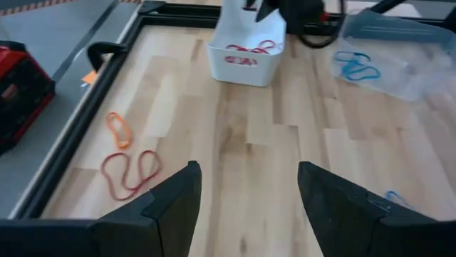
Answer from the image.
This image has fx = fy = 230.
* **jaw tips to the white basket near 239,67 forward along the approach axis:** 33.8 cm
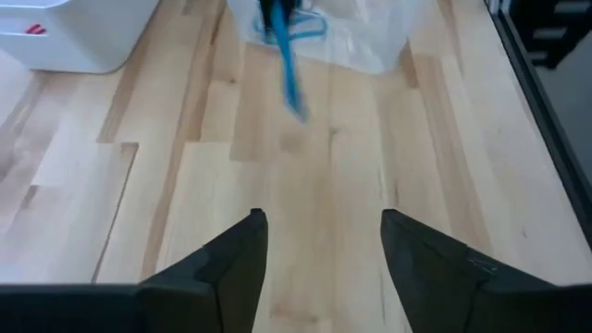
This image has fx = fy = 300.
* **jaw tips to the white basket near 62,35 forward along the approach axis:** 20.1 cm
